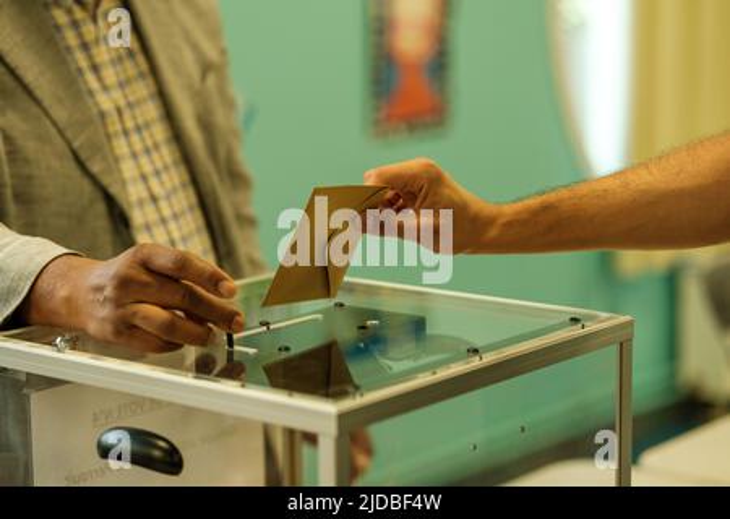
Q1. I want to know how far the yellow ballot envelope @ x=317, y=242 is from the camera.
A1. 1.56 metres

